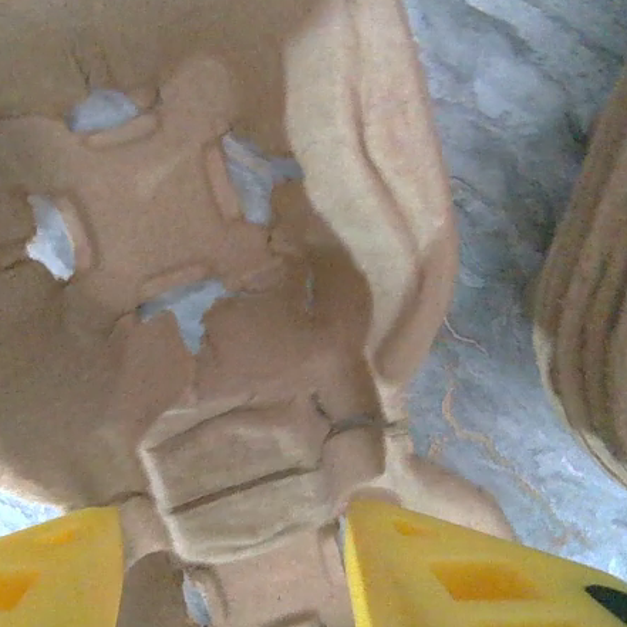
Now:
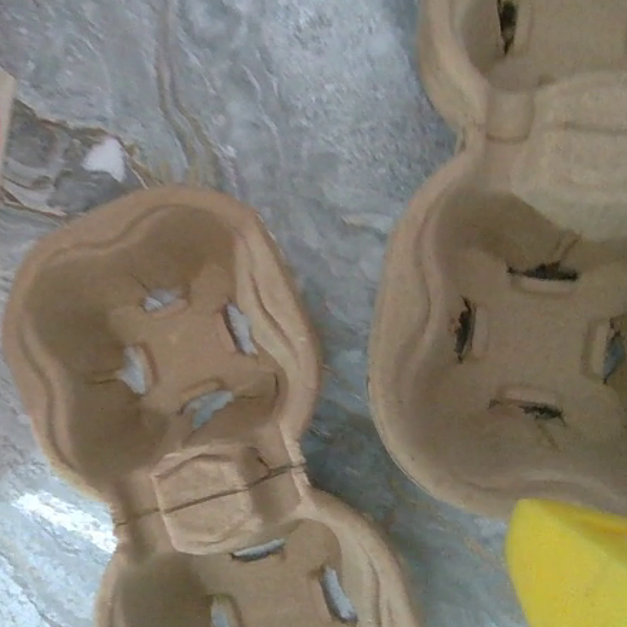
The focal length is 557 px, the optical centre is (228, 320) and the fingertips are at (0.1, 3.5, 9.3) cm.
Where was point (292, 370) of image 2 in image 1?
[394, 274]
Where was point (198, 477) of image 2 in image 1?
[233, 450]
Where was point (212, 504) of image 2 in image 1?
[258, 494]
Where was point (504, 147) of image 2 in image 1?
out of view
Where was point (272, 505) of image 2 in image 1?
[335, 479]
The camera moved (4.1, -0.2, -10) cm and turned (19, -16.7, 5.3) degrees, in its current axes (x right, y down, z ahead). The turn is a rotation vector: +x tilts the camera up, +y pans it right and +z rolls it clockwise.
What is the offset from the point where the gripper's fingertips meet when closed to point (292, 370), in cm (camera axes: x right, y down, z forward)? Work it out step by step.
In image 1: (394, 274)
Lens distortion: small
Corrected for the turn = (394, 274) rotated by (-19, 16.7, -5.3) degrees = (606, 443)
Shift in x = 606 - 292 = 314 px
Pixels from centre = 606 - 228 = 378 px
Depth = (focal length * move right - pixels from centre * move ahead) / shift = (557 * 4.1 - 378 * (-10)) / 314 = (2283.7 - (-3780)) / 314 = 6063.7 / 314 = 19.3 cm
Right of the camera = (x - centre x) * depth / focal length = (292 - 228) * 19.3 / 557 = 2.2 cm
Down from the camera = (y - centre y) * depth / focal length = (370 - 320) * 19.3 / 557 = 1.7 cm
From the fingertips = (right, down, depth) - fingertips = (2.2, 1.7, 19.3) - (0.1, 3.5, 9.3) = (2.1, -1.8, 10.0) cm
If I closed now, would that point be between the fingertips? no
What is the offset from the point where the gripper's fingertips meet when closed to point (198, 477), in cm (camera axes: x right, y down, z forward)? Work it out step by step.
In image 1: (233, 450)
Lens distortion: small
Corrected for the turn = (233, 450) rotated by (-19, 16.7, -5.3) degrees = (441, 675)
Shift in x = 441 - 198 = 243 px
Pixels from centre = 441 - 228 = 213 px
Depth = (focal length * move right - pixels from centre * move ahead) / shift = (557 * 4.1 - 213 * (-10)) / 243 = (2283.7 - (-2130)) / 243 = 4413.7 / 243 = 18.2 cm
Right of the camera = (x - centre x) * depth / focal length = (198 - 228) * 18.2 / 557 = -1.0 cm
Down from the camera = (y - centre y) * depth / focal length = (477 - 320) * 18.2 / 557 = 5.1 cm
From the fingertips = (right, down, depth) - fingertips = (-1.0, 5.1, 18.2) - (0.1, 3.5, 9.3) = (-1.1, 1.6, 8.9) cm
If I closed now, would that point be between the fingertips? no
